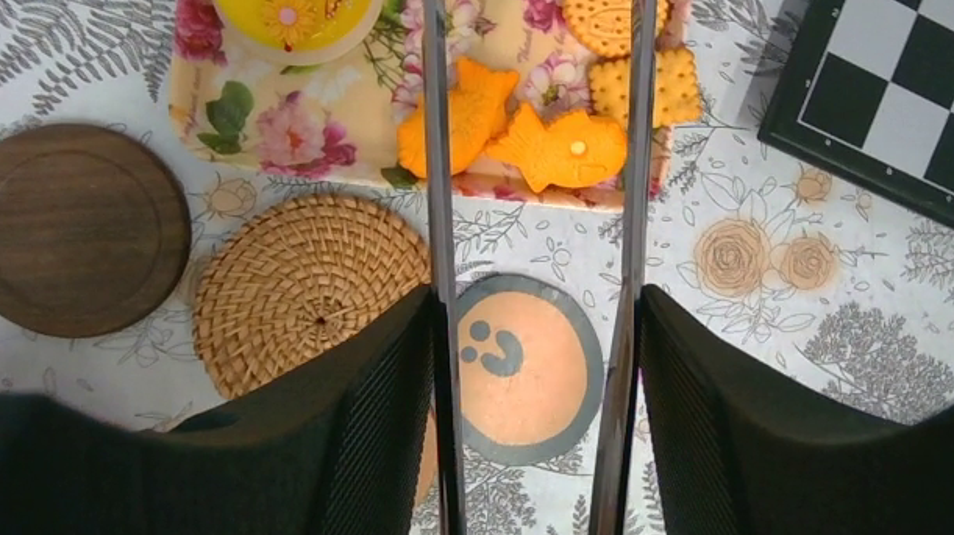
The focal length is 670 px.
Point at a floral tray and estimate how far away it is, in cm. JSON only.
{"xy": [309, 117], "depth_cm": 29.0}
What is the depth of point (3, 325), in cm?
27.9
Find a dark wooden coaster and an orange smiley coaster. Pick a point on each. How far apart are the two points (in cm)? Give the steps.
Dark wooden coaster: at (71, 211), depth ≈ 27.5 cm
Orange smiley coaster: at (530, 348), depth ≈ 31.6 cm
Gap across the image ≈ 19.9 cm
Depth gap = 31.6 - 27.5 = 4.1 cm
Total distance = sqrt(gap across the image^2 + depth gap^2) = sqrt(19.9^2 + 4.1^2) = 20.3 cm
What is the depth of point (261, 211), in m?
0.292
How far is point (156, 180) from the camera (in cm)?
27.8
